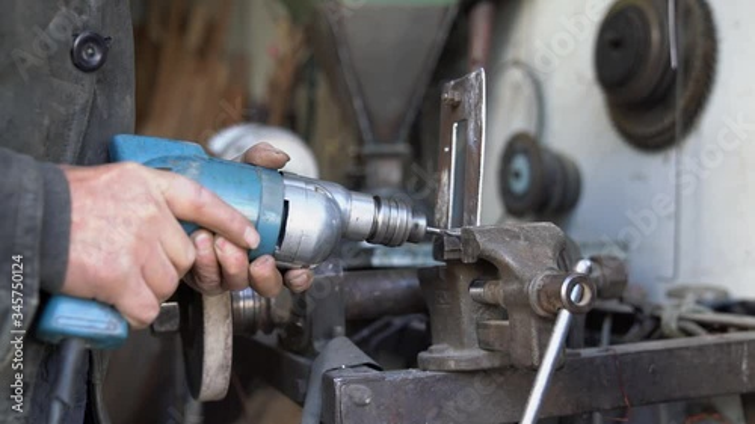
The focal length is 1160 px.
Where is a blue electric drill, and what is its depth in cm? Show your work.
Pixel: (266, 205)
Edges: (49, 302), (399, 199)
Apparent size = √((399 - 49)² + (302 - 199)²) = 365 px
Physical size ≈ 28.4 cm
Depth = focal length × physical size / apparent size = 1160 × 28.4 / 365 = 90.3 cm
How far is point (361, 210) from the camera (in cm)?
94.6
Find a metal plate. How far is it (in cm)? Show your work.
Pixel: (461, 153)
Edges: (455, 227), (468, 74)
Apparent size = √((468 - 455)² + (227 - 74)²) = 154 px
Physical size ≈ 13.0 cm
Depth = focal length × physical size / apparent size = 1160 × 13.0 / 154 = 97.9 cm
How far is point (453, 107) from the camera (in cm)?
99.5
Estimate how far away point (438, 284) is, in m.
0.972
